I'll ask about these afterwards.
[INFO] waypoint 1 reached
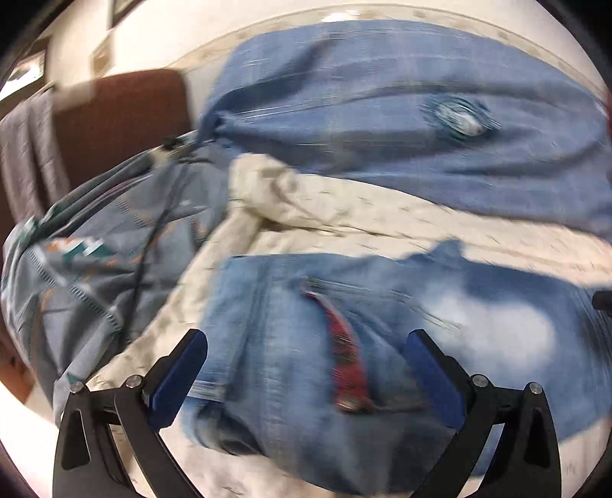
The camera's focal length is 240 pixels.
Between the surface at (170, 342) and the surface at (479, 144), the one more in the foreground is the surface at (170, 342).
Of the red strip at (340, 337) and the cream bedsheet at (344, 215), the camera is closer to the red strip.
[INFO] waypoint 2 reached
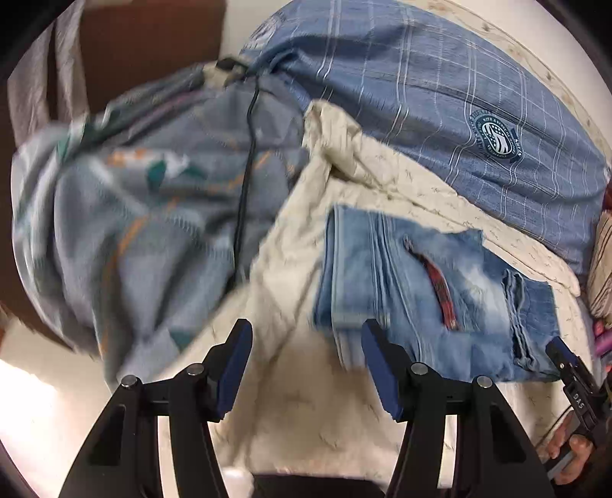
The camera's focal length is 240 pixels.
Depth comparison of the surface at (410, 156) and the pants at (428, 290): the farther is the surface at (410, 156).
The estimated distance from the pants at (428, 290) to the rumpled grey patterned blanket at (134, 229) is 26.7 cm.
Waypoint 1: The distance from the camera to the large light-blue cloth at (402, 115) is 34.0 cm.
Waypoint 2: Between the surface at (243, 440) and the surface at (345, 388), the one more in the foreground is the surface at (243, 440).
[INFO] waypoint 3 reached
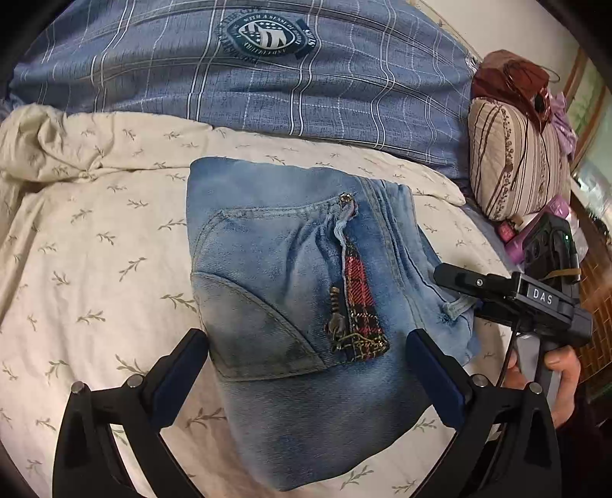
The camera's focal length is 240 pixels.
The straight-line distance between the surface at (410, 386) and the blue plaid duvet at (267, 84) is 39.2 cm.
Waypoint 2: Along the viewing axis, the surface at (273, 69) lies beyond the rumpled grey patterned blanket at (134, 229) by 22.9 cm.
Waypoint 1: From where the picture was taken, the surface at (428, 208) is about 36.3 cm away.
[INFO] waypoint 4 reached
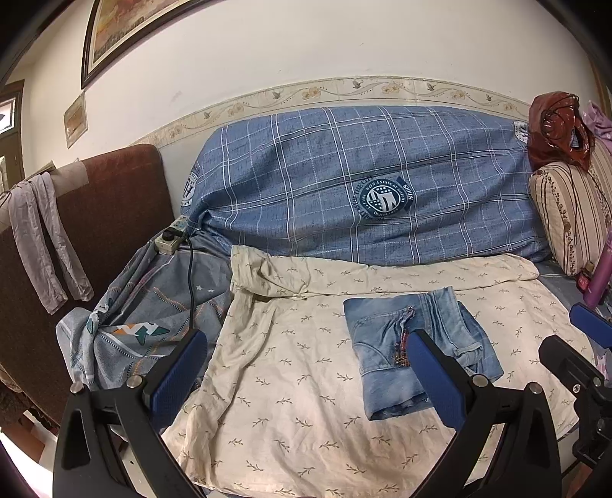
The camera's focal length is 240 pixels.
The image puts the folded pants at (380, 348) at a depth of 30.7 cm.
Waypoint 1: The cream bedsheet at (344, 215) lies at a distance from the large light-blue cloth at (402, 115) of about 22.3 cm.
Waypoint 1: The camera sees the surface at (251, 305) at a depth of 19.9 cm.
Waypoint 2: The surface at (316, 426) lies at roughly 16.2 cm from the camera.
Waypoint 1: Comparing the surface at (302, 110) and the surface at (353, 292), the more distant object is the surface at (302, 110).
